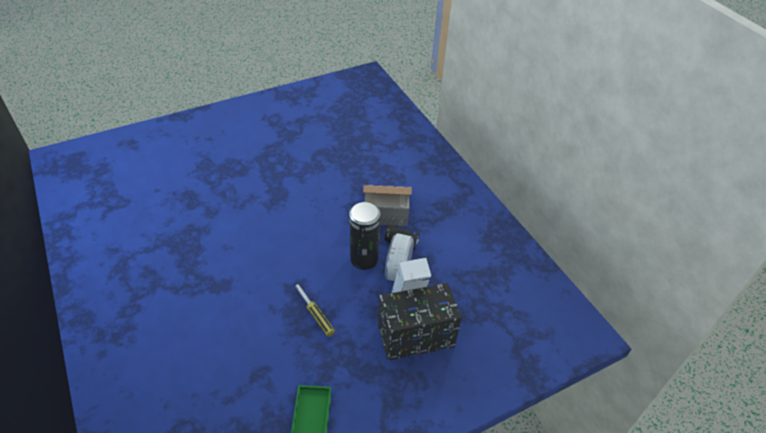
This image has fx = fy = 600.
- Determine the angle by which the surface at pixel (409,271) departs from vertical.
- 76°
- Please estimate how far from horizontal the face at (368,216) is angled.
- 1°
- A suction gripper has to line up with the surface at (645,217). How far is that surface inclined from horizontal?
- 90°
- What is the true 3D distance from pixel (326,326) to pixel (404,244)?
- 19 centimeters
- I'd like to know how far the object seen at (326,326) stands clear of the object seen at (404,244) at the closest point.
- 13 centimeters
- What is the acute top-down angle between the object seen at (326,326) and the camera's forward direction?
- 36°
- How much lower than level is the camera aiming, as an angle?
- 47°
